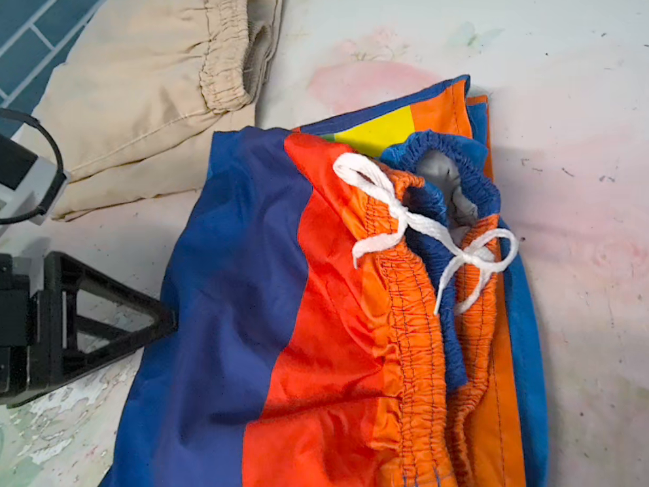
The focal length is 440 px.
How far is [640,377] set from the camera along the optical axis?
0.22 m

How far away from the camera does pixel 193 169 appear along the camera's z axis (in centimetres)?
41.8

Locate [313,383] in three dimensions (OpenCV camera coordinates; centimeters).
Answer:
(-0.5, 7.4, 24.7)

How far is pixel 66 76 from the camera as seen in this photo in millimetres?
537

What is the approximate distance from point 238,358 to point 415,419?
11.3 cm

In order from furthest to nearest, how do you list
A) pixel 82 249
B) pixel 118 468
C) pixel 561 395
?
pixel 82 249 > pixel 118 468 > pixel 561 395

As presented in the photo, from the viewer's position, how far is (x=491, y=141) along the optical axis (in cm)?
33.2

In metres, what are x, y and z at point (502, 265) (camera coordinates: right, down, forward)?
(0.102, 0.012, 0.241)

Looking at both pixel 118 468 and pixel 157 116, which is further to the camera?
pixel 157 116

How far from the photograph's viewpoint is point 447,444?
0.21m

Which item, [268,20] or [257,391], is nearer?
[257,391]

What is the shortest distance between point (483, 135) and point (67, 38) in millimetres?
601

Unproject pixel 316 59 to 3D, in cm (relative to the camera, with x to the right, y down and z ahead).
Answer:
(-0.5, -17.4, 45.8)

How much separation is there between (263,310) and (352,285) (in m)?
0.06

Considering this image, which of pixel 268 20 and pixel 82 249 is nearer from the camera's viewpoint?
pixel 82 249

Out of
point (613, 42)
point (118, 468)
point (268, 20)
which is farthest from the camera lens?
point (268, 20)

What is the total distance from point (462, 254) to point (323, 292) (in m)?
0.09

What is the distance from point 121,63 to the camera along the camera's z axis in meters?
0.52

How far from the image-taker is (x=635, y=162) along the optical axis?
28.2cm

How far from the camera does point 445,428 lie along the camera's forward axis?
214mm

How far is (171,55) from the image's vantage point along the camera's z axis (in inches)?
19.85

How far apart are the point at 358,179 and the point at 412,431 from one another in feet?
0.41

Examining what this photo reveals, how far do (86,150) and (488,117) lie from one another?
0.39 meters
